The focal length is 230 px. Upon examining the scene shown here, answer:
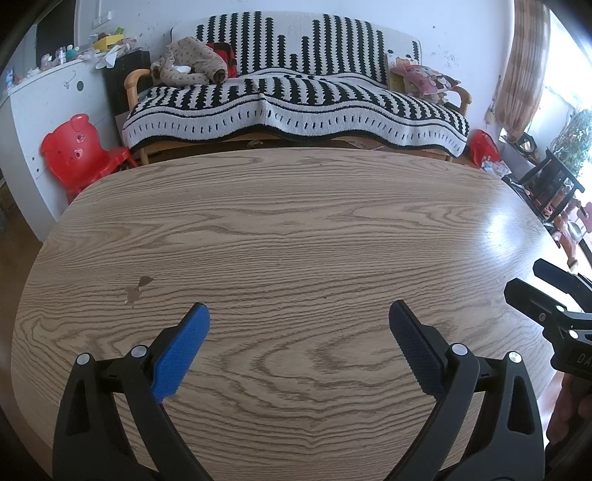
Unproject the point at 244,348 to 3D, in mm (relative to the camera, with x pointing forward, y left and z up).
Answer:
(175, 45, -93)

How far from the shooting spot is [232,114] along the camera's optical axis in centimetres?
73.6

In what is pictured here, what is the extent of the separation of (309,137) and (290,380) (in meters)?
0.85

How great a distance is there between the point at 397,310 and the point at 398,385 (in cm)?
11.4

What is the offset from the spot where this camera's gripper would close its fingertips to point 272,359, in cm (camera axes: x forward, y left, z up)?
(4.0, 1.9, -6.5)

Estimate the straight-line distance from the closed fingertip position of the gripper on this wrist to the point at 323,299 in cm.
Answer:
8.9

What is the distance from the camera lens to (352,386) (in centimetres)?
15.6

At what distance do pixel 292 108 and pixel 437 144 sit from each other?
710 mm

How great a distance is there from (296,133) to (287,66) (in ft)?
1.95

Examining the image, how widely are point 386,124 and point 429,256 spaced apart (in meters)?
0.79

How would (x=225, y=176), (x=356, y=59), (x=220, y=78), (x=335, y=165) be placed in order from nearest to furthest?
(x=225, y=176) < (x=335, y=165) < (x=220, y=78) < (x=356, y=59)

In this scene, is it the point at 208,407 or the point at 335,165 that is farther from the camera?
the point at 335,165

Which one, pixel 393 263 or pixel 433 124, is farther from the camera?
pixel 433 124

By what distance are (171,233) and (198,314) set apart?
7.80 inches

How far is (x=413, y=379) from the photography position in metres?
0.16

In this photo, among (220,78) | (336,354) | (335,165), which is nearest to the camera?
(336,354)

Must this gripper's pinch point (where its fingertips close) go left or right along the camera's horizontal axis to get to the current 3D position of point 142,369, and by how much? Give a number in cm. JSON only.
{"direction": "left", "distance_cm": 5.2}

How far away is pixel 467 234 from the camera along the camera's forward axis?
0.951 ft

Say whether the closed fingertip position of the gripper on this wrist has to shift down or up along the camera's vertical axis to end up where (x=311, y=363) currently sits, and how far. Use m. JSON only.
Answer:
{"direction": "down", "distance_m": 0.069}

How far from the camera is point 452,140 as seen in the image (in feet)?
2.85

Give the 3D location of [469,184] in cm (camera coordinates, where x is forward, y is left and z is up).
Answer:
(40.6, -40.5, 13.1)

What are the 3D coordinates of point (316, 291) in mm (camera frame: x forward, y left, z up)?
(218, -20, -50)

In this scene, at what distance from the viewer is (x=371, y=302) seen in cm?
21.1

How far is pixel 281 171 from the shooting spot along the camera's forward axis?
35.8cm

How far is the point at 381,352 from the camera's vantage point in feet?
0.58

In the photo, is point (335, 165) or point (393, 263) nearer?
point (393, 263)

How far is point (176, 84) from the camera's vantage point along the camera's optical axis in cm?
74.0
